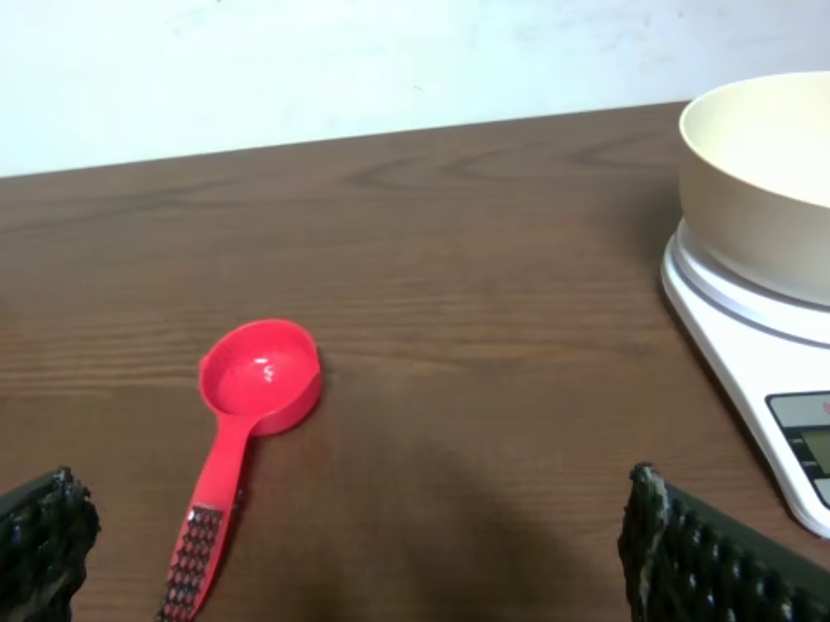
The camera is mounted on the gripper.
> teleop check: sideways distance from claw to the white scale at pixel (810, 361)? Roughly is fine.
Looks like 8 in to the right.
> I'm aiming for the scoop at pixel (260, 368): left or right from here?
It's left for the scoop at pixel (260, 368).
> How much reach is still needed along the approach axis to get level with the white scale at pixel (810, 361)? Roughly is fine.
Close to 6 in.
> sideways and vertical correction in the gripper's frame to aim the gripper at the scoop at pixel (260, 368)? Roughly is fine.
Go 2 in to the left and 4 in down.
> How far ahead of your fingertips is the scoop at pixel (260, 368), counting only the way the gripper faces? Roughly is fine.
About 8 in, forward only.
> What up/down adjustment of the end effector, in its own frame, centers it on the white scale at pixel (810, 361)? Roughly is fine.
It's 3 in down in the gripper's frame.
